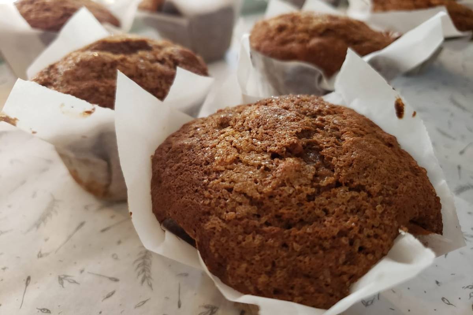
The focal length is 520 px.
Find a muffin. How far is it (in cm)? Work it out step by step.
Location: (290, 197)
Edges: (151, 182), (439, 213)
Span in pixels = √((439 - 151)² + (213 - 182)²) = 290 px
Actual span ≈ 7.7 cm
Distance from the camera = focal length · actual span / span in pixels = 520 · 7.7 / 290 = 13.8 cm
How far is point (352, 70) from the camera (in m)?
0.17
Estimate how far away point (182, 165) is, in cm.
14.6
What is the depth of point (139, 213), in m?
0.14
